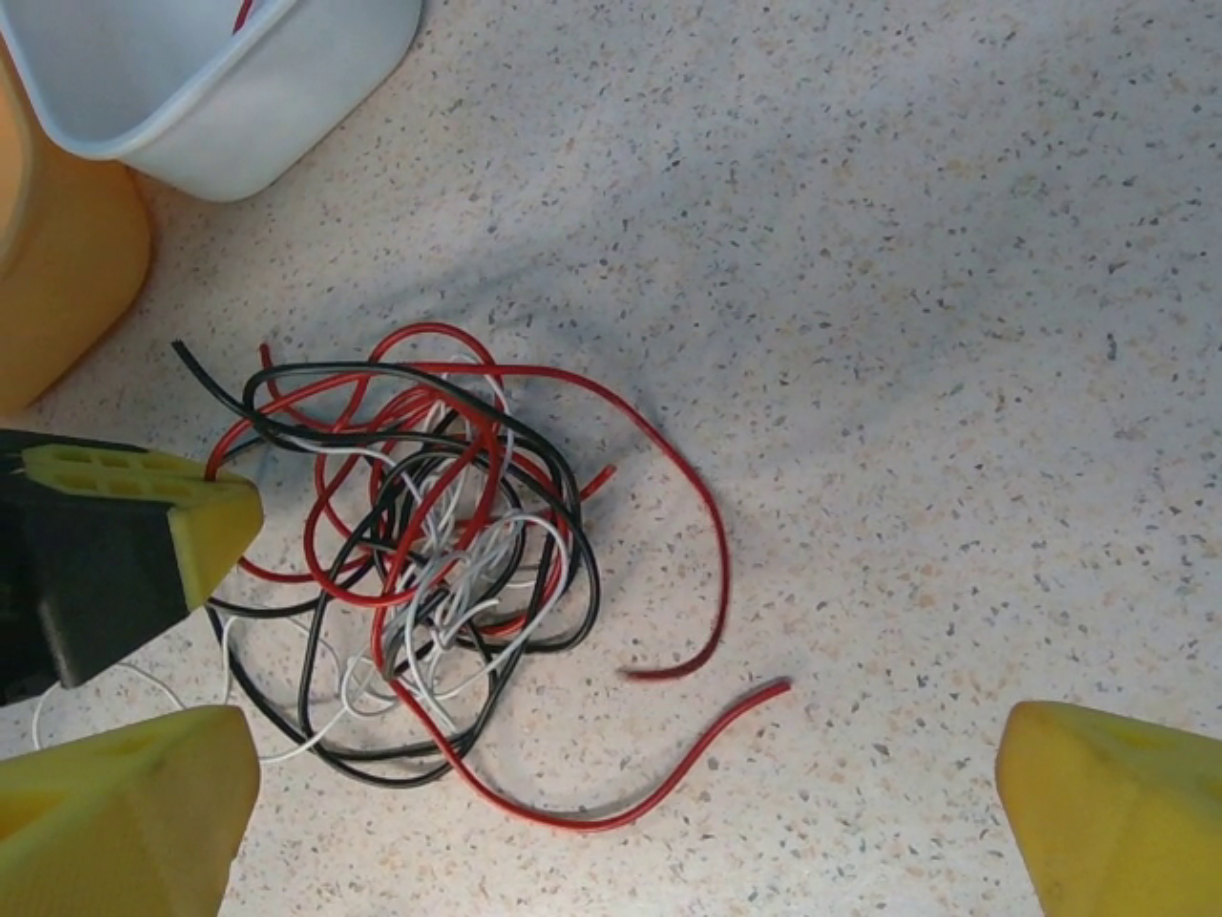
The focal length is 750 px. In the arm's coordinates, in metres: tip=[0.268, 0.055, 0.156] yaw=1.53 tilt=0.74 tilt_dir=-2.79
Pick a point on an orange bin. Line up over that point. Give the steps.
Orange bin: at (73, 220)
Going straight down, the gripper lands at: (783, 672)
Offset right in the image ~ -0.271 m
Offset up in the image ~ 0.180 m
Image right, in the arm's axes = (cos(yaw), sin(yaw)) = (cos(1.53), sin(1.53)) = (0.041, 0.999)
Image up, in the arm's axes = (-sin(yaw), cos(yaw)) = (-0.999, 0.041)
Move = offset right * image right + offset up * image up = -0.271 * (0.041, 0.999) + 0.180 * (-0.999, 0.041) = (-0.191, -0.263) m
Target = tip + move = (0.268, 0.055) + (-0.191, -0.263) = (0.077, -0.208) m
Distance to move = sqrt((-0.191)**2 + (-0.263)**2) = 0.325 m
Lined up to begin with (within 0.02 m)? 0.325 >= 0.02, so no
